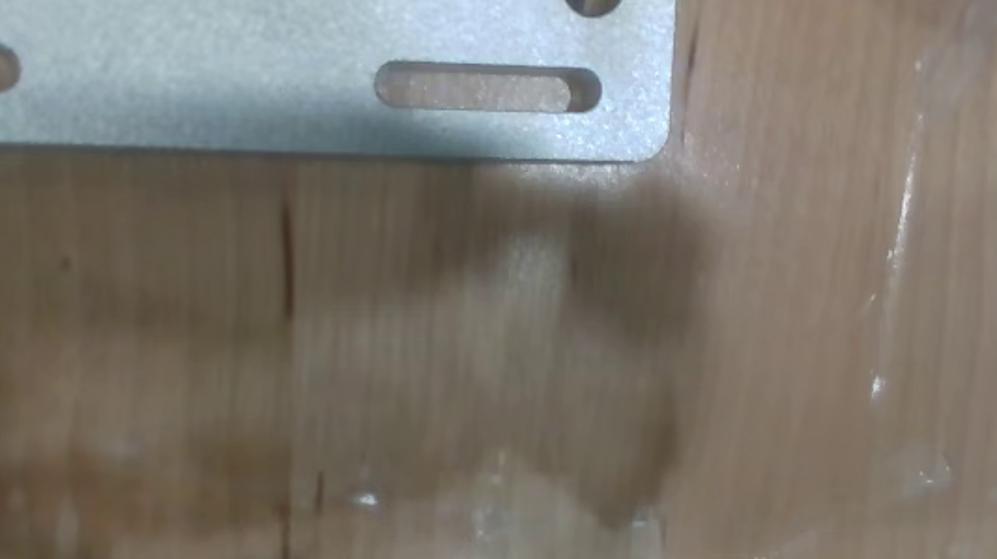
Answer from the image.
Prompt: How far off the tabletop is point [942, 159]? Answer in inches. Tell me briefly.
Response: Point [942, 159] is 0.0 in above the tabletop.

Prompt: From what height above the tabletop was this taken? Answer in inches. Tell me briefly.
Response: The camera is 6.3 in above the tabletop.

